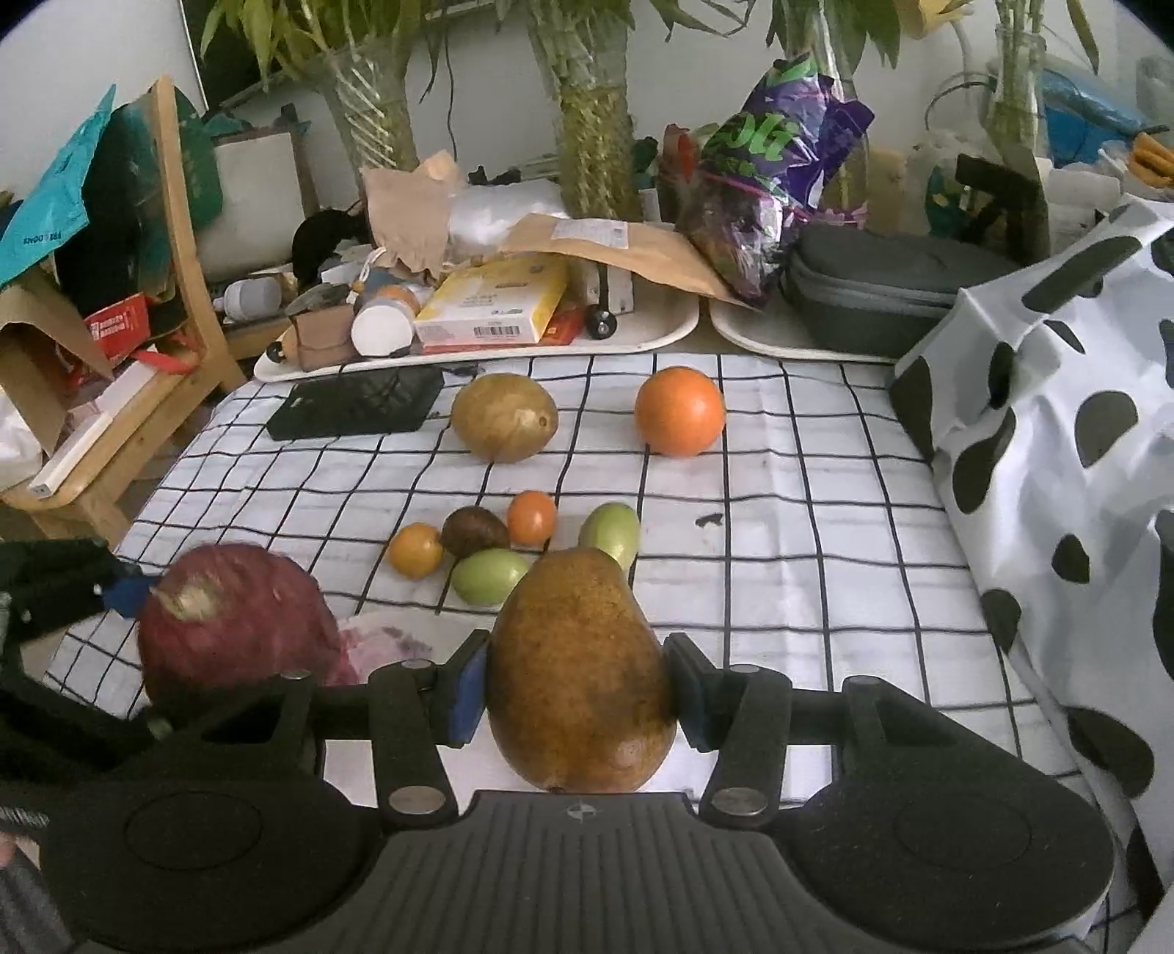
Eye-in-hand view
Input: If the brown pear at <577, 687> and the yellow-brown round fruit at <503, 415> were towed in a line straight toward the camera, would the brown pear be in front?
Output: Yes.
Input: If you index the photo as a matrix with rows counted from the top, does the yellow-brown round fruit at <503, 415> sit in an earlier row than the brown pear?
Output: Yes.
